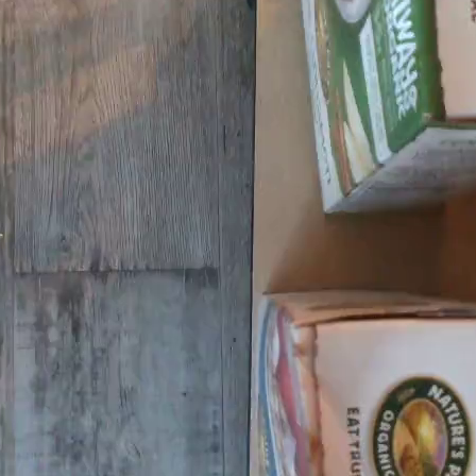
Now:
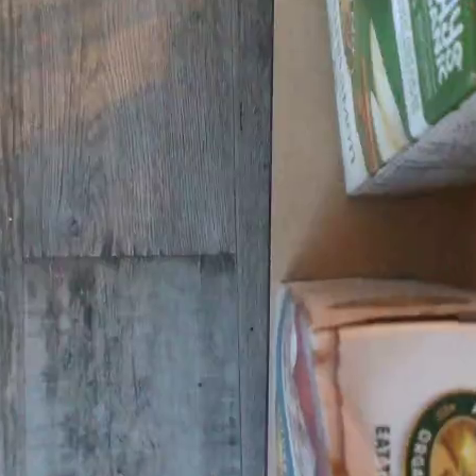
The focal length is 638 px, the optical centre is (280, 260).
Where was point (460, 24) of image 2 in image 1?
[415, 72]
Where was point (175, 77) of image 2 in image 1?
[162, 101]
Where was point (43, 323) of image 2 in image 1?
[32, 335]
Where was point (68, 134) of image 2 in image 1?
[58, 154]
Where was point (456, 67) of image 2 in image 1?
[412, 106]
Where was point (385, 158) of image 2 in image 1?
[357, 180]
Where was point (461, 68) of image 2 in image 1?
[416, 108]
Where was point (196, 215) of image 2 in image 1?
[181, 231]
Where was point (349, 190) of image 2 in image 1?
[326, 208]
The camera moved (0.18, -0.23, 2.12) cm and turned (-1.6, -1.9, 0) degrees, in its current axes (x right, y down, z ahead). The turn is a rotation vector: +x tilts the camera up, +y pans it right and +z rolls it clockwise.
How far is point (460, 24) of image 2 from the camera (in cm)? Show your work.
Match in image 1: (415, 72)
Lens distortion: small
Corrected for the turn = (415, 72) rotated by (1.6, 1.9, 0) degrees = (439, 51)
Parallax in y = 51 - 24 = 27 px
Pixels from centre = 51 - 260 = -209 px
Depth = (focal length · move down - pixels from centre · move ahead) / parallax = (638 · (-0.23) - (-209) · 2.12) / 27 = (-146.74 - (-443.08)) / 27 = 296.34 / 27 = 11.0 cm
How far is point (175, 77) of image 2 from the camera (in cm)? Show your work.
Match in image 1: (162, 101)
Lens distortion: small
Corrected for the turn = (162, 101) rotated by (1.6, 1.9, 0) degrees = (183, 83)
Parallax in x = 183 - 175 = 8 px, too small to triangulate
Depth by eye ≈ 39.8 cm
